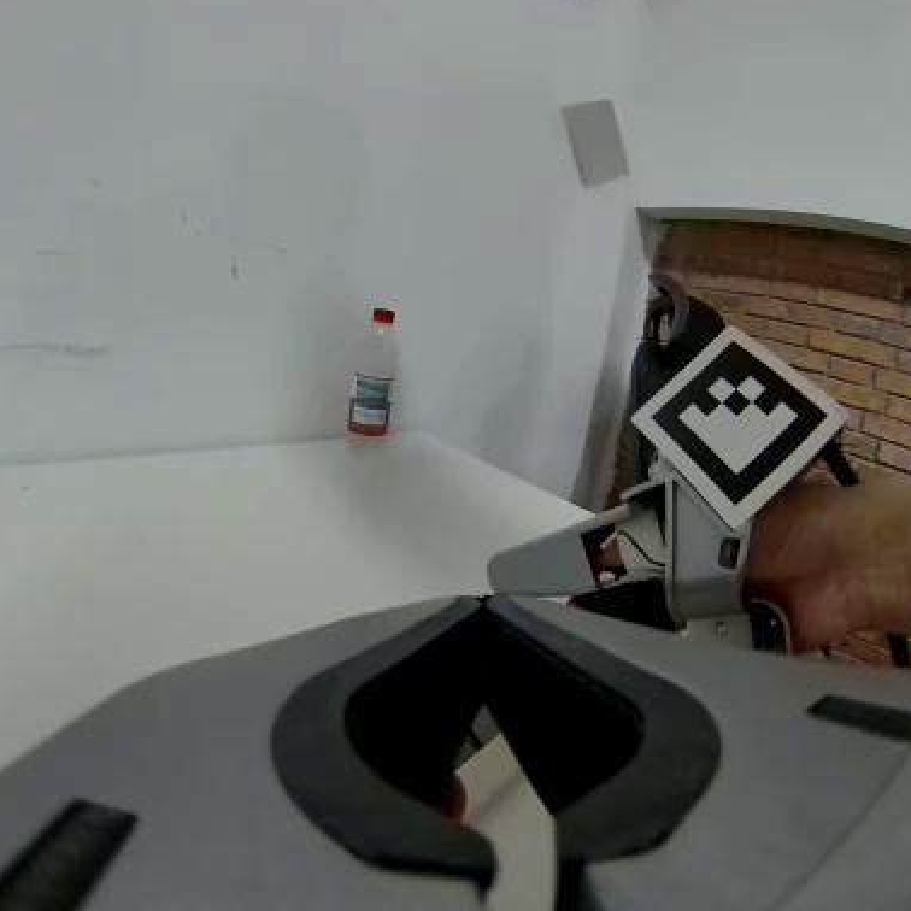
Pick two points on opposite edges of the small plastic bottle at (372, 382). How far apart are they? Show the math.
Real size: about 20.2 cm
Endpoints: (366, 438), (382, 309)
Apparent size = sqrt((382 - 366)^2 + (438 - 309)^2) = 130 px
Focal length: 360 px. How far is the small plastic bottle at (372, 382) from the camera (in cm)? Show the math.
Distance = focal length * real size / apparent size = 360 * 20.2 / 130 = 55.9 cm
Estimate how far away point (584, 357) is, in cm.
104.8
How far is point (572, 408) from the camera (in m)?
1.08
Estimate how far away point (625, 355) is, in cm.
112.5
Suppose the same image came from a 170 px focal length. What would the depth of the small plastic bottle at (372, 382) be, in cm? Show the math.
Distance = focal length * real size / apparent size = 170 * 20.2 / 130 = 26.4 cm
